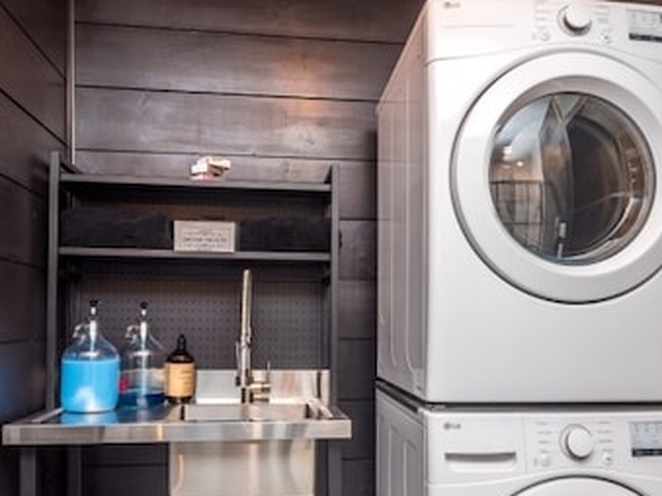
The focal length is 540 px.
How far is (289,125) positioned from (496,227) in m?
0.98

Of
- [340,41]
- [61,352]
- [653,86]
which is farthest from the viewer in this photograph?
[340,41]

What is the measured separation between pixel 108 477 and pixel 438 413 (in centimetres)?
115

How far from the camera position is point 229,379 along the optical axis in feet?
5.57

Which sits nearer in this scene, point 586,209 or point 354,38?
point 586,209

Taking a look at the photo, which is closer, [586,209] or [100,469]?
[586,209]

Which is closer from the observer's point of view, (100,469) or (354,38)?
(100,469)

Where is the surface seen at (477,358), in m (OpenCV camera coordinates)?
(0.31, 0.24, 1.12)

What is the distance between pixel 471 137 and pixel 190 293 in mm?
1029

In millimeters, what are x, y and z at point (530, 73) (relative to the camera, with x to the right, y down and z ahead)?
(413, -355, 1175)

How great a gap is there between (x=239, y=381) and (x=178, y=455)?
32cm

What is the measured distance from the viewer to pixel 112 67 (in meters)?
1.85

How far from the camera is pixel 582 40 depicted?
120 cm

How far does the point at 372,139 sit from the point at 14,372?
1.30m

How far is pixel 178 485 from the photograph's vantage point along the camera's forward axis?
139 centimetres

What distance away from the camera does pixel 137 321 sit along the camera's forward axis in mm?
1719

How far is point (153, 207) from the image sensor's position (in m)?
1.79

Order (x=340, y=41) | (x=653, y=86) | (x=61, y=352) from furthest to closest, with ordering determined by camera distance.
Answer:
1. (x=340, y=41)
2. (x=61, y=352)
3. (x=653, y=86)

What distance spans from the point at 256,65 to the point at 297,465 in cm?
131

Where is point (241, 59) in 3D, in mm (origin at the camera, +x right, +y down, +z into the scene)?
(-304, -623, 1901)

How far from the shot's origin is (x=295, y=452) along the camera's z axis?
1.40 m

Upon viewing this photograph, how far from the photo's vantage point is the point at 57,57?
5.64ft

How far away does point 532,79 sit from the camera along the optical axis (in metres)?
1.17
